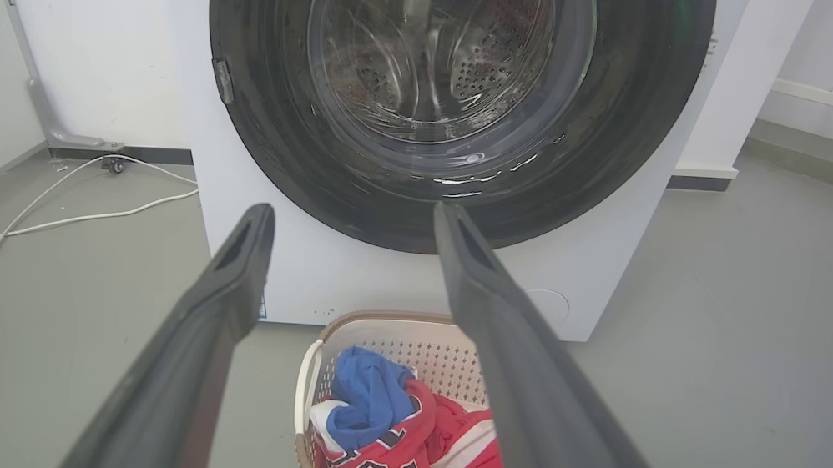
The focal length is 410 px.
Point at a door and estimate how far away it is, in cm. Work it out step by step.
Location: (265, 69)
Endpoints: (216, 77), (695, 77)
Apparent span = 695 - 216 = 479 px
Real span ≈ 48.8 cm
Depth = focal length × real span / apparent span = 410 × 48.8 / 479 = 41.8 cm
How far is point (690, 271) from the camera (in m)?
0.871
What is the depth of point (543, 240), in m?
0.564
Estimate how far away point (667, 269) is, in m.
0.874
